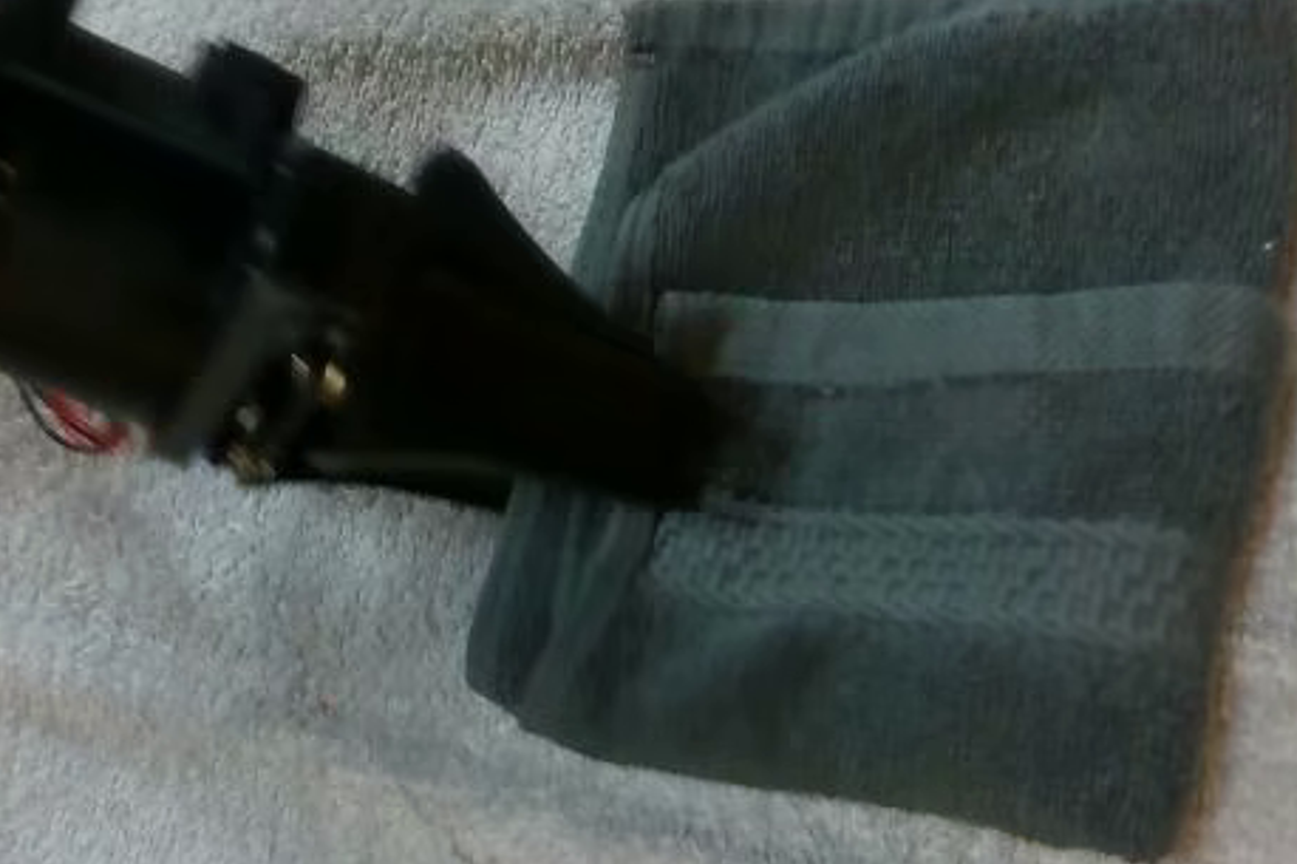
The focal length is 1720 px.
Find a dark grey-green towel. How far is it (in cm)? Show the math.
Position in the image: (952, 236)
Edge pixels: (603, 298), (1267, 426)
Size in pixels = sqrt((1267 - 603)^2 + (426 - 298)^2) = 676 px
Real size ≈ 14.0 cm
Depth = focal length * real size / size in pixels = 1720 * 14.0 / 676 = 35.6 cm
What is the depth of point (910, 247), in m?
0.351
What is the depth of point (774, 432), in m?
0.354
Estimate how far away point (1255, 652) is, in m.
0.333
